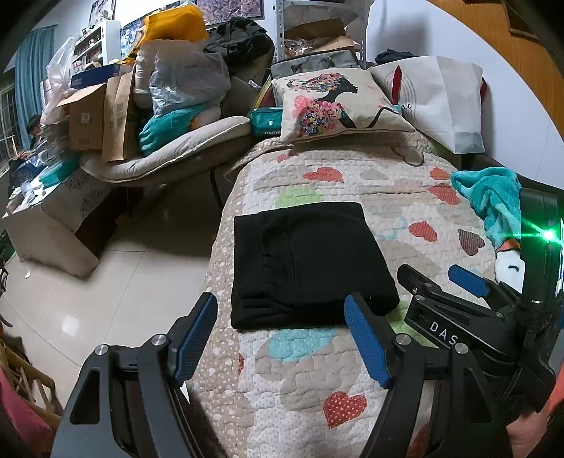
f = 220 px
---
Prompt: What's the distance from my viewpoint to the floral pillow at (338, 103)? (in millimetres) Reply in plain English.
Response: Depth: 497 millimeters.

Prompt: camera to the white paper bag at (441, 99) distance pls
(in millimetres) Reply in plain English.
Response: Estimated at 441 millimeters.

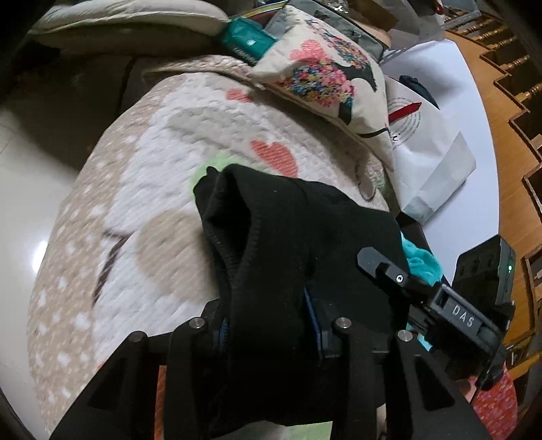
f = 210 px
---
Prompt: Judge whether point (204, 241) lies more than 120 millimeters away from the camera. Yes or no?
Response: Yes

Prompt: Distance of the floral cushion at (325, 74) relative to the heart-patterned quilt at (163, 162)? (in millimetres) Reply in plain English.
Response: Somewhere around 309 millimeters.

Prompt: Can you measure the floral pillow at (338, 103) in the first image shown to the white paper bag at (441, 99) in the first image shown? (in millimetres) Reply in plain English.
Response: Around 361 millimeters, point to point.

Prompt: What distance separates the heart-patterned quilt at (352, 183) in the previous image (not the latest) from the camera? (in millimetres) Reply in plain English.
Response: Its depth is about 468 millimeters.

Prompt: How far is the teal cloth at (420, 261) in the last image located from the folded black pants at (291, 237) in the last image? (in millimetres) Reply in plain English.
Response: I get 503 millimeters.

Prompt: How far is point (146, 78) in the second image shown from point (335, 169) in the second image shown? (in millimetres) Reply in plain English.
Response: The distance is about 438 millimeters.

